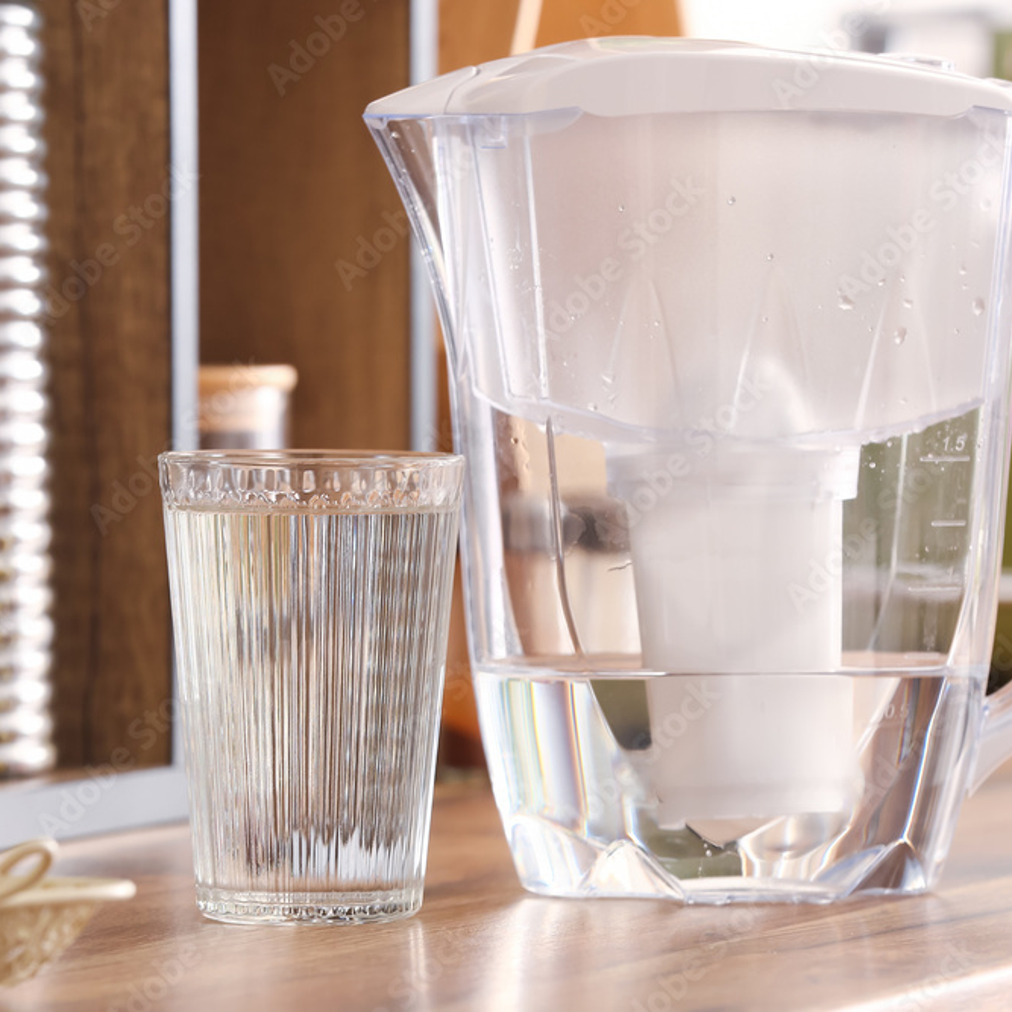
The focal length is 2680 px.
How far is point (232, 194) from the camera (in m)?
1.100
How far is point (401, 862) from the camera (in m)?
0.805
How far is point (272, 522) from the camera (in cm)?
78.4
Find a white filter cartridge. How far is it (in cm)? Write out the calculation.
Pixel: (747, 639)
Opposite edges: (741, 457), (753, 830)
Size in the image = √((753 − 741)² + (830 − 457)²) = 373 px
True size ≈ 11.2 cm
Depth = focal length × true size / size in the image = 2680 × 11.2 / 373 = 80.5 cm
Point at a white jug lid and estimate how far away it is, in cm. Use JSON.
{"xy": [697, 82], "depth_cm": 79.1}
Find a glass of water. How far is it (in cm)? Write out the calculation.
Pixel: (310, 674)
Opposite edges: (310, 451), (310, 920)
Size in the image = 920 − 451 = 469 px
True size ≈ 13.8 cm
Depth = focal length × true size / size in the image = 2680 × 13.8 / 469 = 78.9 cm
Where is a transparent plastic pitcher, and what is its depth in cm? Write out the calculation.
Pixel: (766, 446)
Opposite edges: (760, 895), (773, 52)
Size in the image = √((773 − 760)² + (895 − 52)²) = 843 px
True size ≈ 25.6 cm
Depth = focal length × true size / size in the image = 2680 × 25.6 / 843 = 81.4 cm
